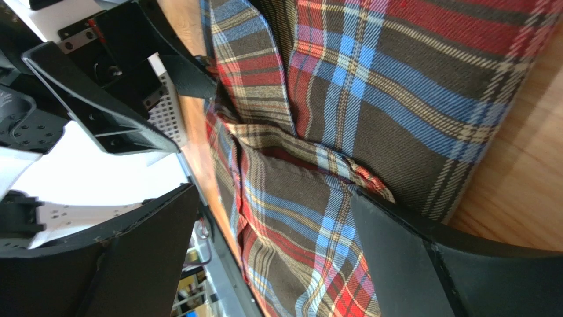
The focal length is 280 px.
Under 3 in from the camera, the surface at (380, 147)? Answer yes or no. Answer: no
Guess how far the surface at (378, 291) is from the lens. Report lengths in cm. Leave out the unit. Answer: 11.8
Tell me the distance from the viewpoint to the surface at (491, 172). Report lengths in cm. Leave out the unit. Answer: 9.2
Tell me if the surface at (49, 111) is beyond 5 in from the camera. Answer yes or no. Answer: yes
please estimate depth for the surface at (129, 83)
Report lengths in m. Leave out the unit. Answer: 0.272
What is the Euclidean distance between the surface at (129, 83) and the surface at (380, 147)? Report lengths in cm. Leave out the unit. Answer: 25.0
